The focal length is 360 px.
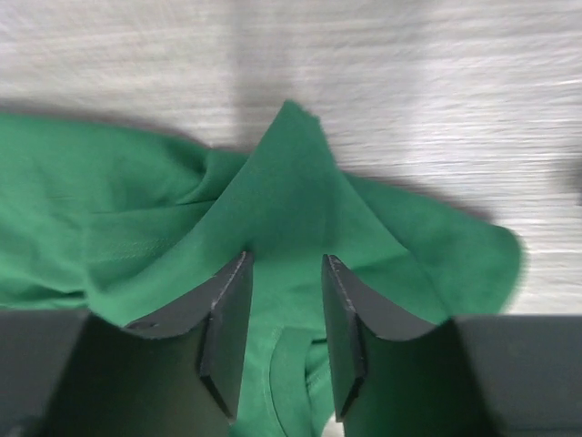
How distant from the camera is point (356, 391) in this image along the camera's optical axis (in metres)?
0.075

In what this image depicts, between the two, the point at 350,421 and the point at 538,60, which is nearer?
the point at 350,421

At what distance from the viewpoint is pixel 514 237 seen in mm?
165

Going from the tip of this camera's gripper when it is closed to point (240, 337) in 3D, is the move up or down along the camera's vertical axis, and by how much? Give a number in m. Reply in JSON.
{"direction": "down", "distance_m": 0.021}

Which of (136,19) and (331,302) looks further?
(136,19)

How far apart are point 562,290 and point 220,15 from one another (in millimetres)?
241

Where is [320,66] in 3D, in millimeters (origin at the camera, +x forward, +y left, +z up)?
(172, -14, 74)

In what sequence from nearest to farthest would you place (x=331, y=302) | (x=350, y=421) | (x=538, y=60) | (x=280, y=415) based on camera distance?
1. (x=350, y=421)
2. (x=331, y=302)
3. (x=538, y=60)
4. (x=280, y=415)

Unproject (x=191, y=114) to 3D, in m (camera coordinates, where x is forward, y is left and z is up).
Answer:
(0.184, 0.052, 0.054)

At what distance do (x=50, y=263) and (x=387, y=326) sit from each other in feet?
0.667

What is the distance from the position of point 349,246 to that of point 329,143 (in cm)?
5.4

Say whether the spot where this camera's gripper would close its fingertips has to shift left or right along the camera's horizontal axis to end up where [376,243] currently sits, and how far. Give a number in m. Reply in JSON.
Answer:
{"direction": "right", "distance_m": 0.044}

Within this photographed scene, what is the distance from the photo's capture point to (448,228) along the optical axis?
6.72 inches

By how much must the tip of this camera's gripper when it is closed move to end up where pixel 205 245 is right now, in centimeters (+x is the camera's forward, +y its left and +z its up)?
(1.7, 3.8, 0.5)

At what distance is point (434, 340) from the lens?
0.137 feet

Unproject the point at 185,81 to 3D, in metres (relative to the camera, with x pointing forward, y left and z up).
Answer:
(0.178, 0.053, 0.068)

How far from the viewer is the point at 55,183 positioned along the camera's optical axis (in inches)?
7.36

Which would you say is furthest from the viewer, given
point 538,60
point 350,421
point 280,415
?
point 280,415

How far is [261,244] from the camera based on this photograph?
171 mm

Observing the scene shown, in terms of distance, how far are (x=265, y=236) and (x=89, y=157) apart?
0.100 meters

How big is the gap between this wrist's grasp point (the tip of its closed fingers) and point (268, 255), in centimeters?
2.6

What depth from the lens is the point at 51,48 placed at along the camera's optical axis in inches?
6.91

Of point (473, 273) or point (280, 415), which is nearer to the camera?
point (473, 273)

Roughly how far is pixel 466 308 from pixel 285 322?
9.6 centimetres

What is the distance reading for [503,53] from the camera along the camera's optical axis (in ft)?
0.543

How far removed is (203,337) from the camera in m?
0.073

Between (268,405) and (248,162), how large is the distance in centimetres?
16.1
